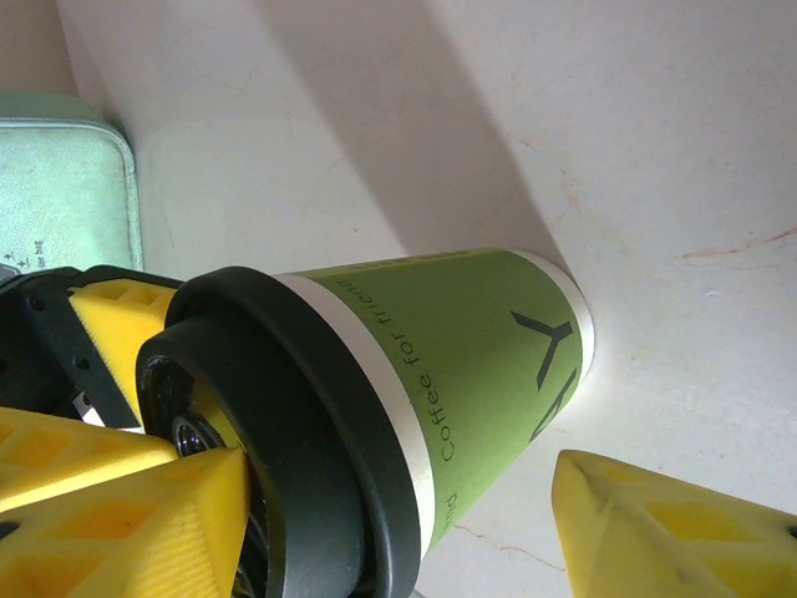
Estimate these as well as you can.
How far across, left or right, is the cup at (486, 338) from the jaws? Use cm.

2.0 right

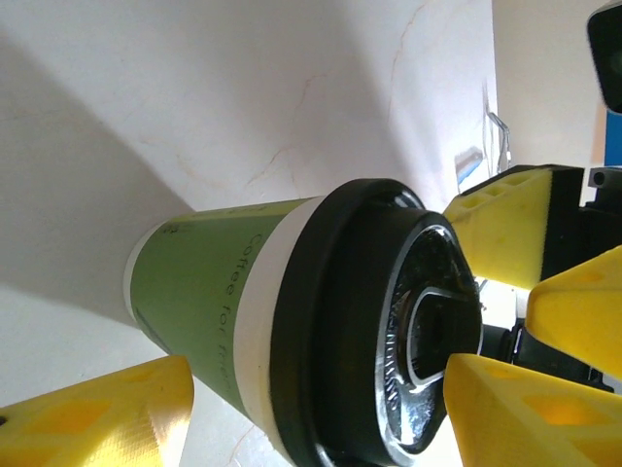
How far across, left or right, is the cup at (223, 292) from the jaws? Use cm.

2.6 left

